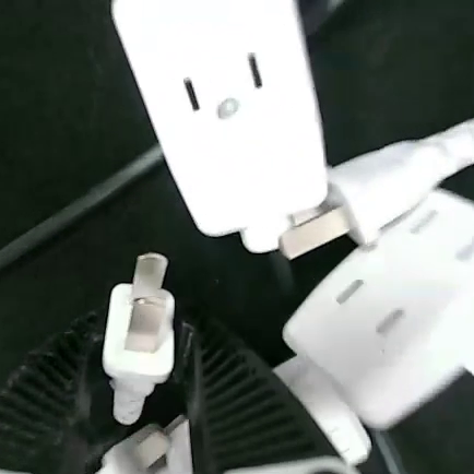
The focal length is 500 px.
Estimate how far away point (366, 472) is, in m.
0.15
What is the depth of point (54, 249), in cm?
13.1
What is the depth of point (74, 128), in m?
0.12
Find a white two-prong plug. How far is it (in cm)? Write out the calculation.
Position in the image: (139, 338)
Edge pixels: (105, 339), (173, 339)
Size in the image = 173 - 105 = 68 px
Physical size ≈ 1.6 cm
Distance = focal length * physical size / size in the image = 500 * 1.6 / 68 = 11.8 cm
